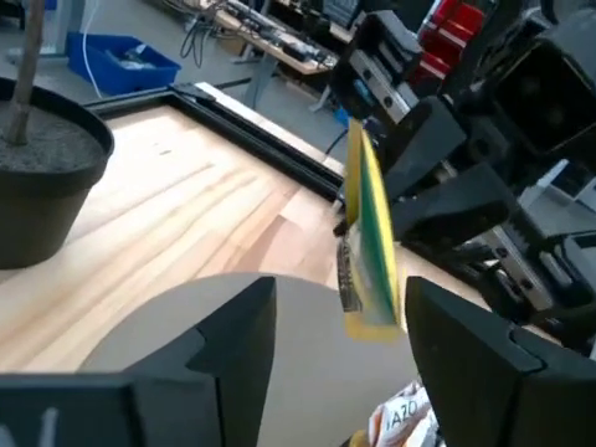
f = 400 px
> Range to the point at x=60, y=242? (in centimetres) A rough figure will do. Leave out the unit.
31
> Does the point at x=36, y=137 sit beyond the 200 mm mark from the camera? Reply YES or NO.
YES
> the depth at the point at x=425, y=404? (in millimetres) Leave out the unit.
266
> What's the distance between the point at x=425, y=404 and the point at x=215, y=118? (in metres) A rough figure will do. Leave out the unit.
0.52
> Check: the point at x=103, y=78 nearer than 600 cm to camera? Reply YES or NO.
YES
